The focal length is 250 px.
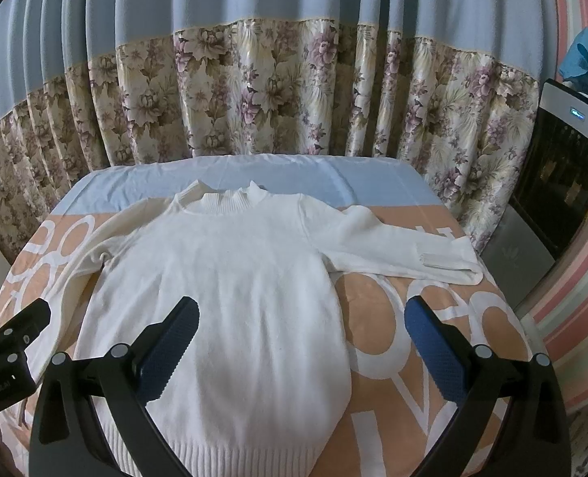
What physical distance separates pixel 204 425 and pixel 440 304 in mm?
335

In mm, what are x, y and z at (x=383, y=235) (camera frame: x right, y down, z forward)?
(153, -5, 412)

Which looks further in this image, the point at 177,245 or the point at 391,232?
the point at 391,232

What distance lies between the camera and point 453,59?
0.541 meters

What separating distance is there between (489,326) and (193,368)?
1.298ft

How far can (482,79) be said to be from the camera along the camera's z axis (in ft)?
1.533

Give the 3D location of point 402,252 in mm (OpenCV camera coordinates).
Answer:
(177, 24, 382)

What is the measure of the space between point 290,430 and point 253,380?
0.068m

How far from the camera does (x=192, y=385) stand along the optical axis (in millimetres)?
219

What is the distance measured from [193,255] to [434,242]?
40.7 cm

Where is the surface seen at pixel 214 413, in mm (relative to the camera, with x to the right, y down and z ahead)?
(-81, 179, 200)

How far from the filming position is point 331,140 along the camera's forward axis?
785 millimetres

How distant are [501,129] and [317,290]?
2.622 ft

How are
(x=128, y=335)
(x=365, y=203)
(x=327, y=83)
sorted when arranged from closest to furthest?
(x=128, y=335), (x=365, y=203), (x=327, y=83)

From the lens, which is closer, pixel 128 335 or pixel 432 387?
pixel 432 387

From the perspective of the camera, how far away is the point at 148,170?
0.588 meters

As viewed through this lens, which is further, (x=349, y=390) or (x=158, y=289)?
(x=158, y=289)

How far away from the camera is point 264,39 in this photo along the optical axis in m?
0.539

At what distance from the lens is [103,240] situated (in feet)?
1.173

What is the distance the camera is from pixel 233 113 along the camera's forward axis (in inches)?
30.28

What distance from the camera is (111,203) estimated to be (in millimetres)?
479

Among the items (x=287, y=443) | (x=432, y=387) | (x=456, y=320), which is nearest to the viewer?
(x=287, y=443)

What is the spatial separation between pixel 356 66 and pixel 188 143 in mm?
610
